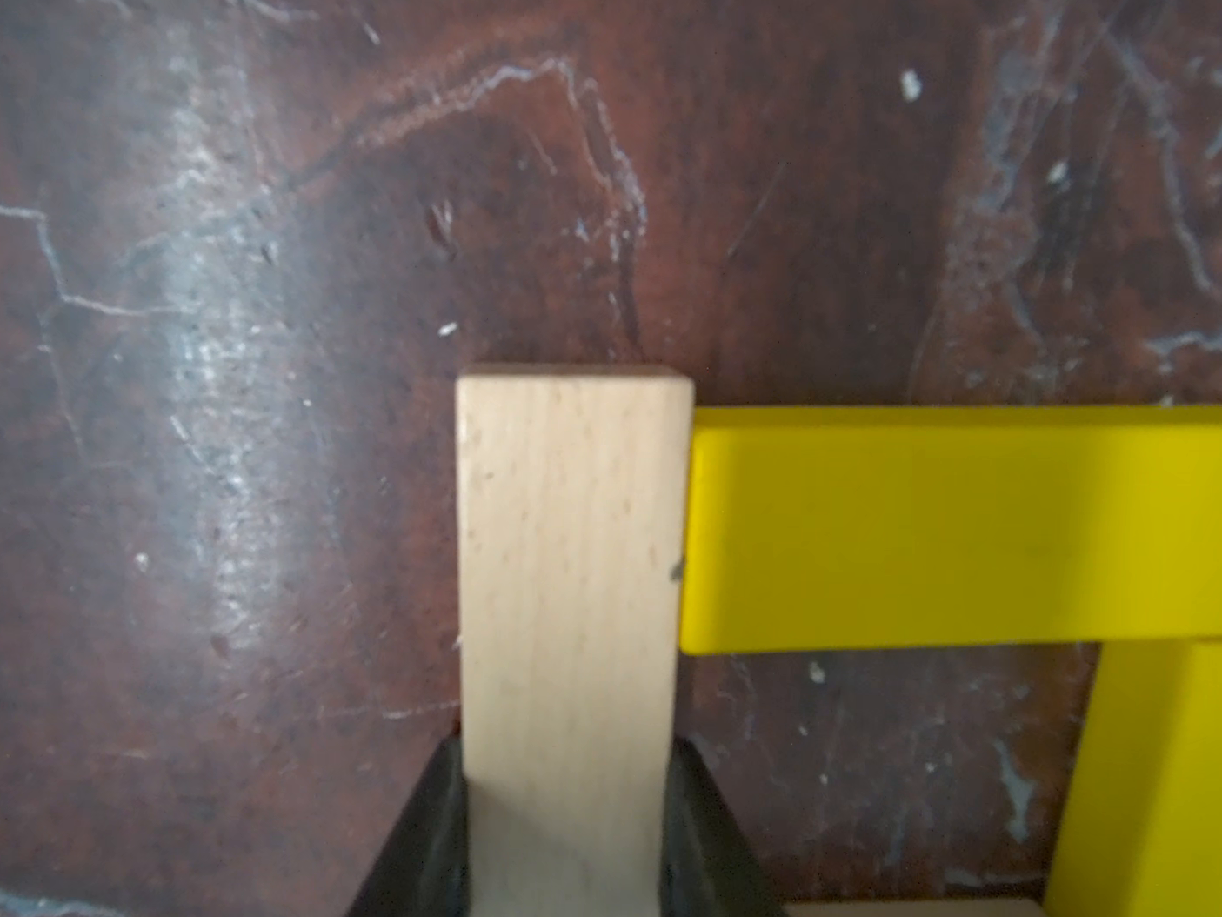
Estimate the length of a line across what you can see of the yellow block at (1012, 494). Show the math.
Physical span ≈ 3.1 cm
Edge pixels: (1012, 408), (1012, 642)
Span in pixels = 642 - 408 = 234 px
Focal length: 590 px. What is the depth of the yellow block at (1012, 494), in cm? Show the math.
Depth = focal length × physical span / span in pixels = 590 × 3.1 / 234 = 7.8 cm
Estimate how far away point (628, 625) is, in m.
0.078
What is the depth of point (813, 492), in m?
0.076
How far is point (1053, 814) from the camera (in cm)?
10.8
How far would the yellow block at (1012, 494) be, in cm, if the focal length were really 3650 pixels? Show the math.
Depth = focal length × physical span / span in pixels = 3650 × 3.1 / 234 = 48.4 cm
